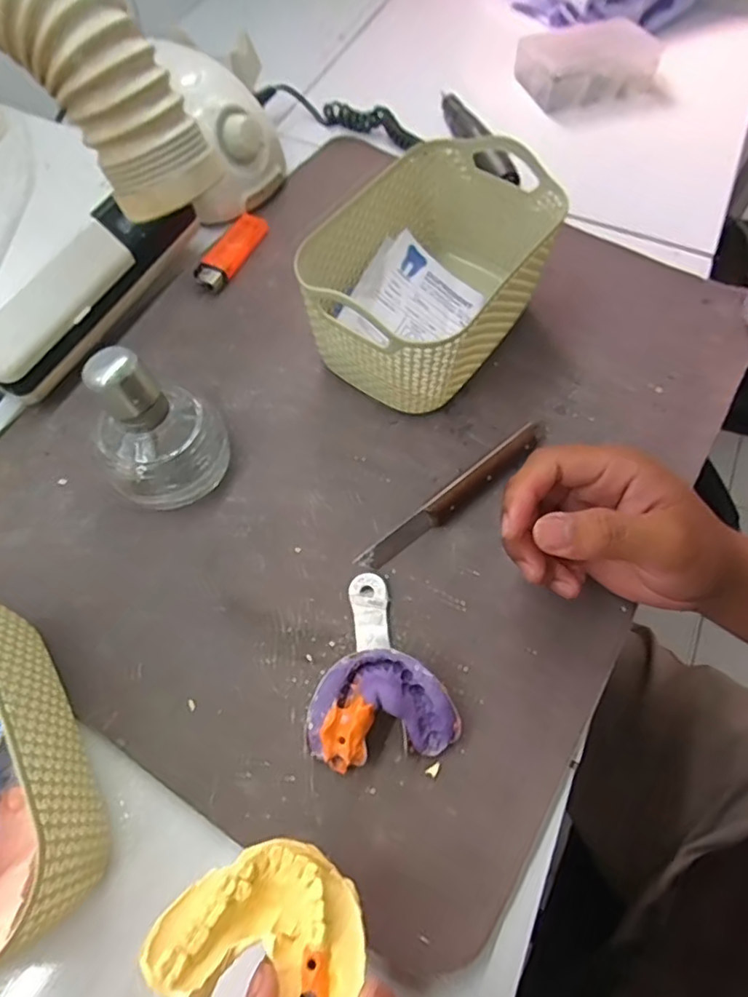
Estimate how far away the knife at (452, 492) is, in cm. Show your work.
Edge pixels: (366, 568), (543, 427)
Real size across the view ~ 13.7 cm
Size in the image = sqrt((543 - 366)**2 + (568 - 427)**2) = 226 px
Focal length ~ 570 px
Depth = focal length * real size / size in the image = 570 * 13.7 / 226 = 34.6 cm
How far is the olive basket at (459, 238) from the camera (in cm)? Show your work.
Edge pixels: (326, 368), (537, 158)
Real size across the view ~ 19.8 cm
Size in the image = sqrt((537 - 326)**2 + (368 - 158)**2) = 298 px
Depth = focal length * real size / size in the image = 570 * 19.8 / 298 = 37.9 cm
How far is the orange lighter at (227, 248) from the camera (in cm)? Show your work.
Edge pixels: (262, 218), (200, 286)
Real size across the view ~ 7.2 cm
Size in the image = sqrt((262 - 200)**2 + (286 - 218)**2) = 92 px
Depth = focal length * real size / size in the image = 570 * 7.2 / 92 = 44.6 cm
